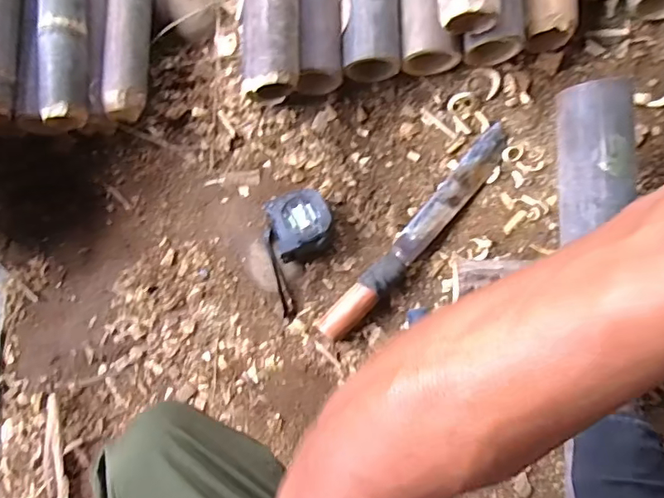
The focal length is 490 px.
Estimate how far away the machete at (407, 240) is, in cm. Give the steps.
Opposite edges: (504, 133), (325, 341)
Real span ≈ 35.3 cm
Span in pixels = √((504 − 325)² + (341 − 133)²) = 274 px
Distance = focal length × real span / span in pixels = 490 × 35.3 / 274 = 63.1 cm
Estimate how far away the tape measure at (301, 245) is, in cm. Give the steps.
Opposite edges: (289, 191), (289, 322)
Real span ≈ 17.1 cm
Span in pixels = 322 − 191 = 131 px
Distance = focal length × real span / span in pixels = 490 × 17.1 / 131 = 64.0 cm
